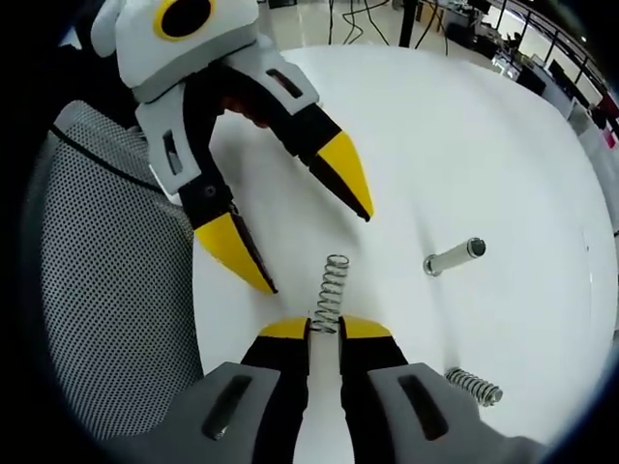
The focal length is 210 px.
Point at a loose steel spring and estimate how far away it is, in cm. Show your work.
Pixel: (332, 283)
Edges: (319, 291), (342, 296)
Span in the image = sqrt((342 - 319)^2 + (296 - 291)^2) = 24 px
True span ≈ 1.6 cm
Distance = focal length * true span / span in the image = 210 * 1.6 / 24 = 14.0 cm
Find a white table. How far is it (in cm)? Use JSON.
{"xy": [465, 135], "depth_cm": 17.9}
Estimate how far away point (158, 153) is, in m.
0.07
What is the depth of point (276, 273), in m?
0.14
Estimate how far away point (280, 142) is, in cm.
18.7
